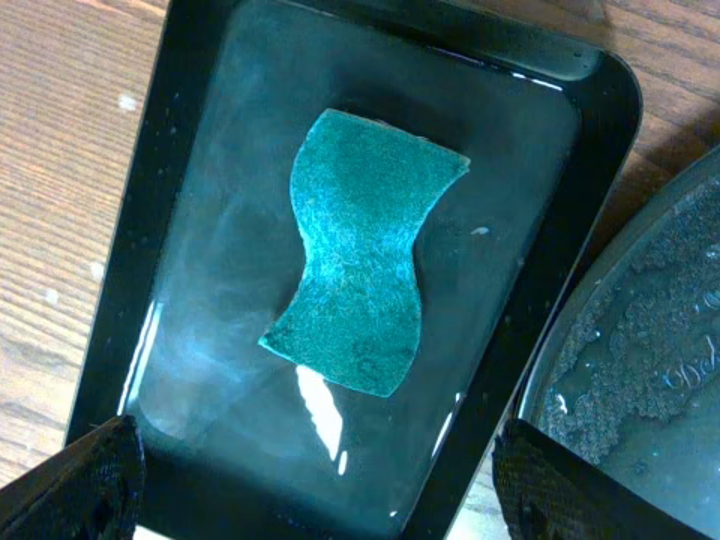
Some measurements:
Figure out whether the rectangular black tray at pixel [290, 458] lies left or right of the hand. left
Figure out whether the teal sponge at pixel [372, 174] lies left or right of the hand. right
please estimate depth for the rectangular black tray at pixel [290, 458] It's 269 mm away.
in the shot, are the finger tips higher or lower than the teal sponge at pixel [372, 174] The finger tips are lower in the shot.
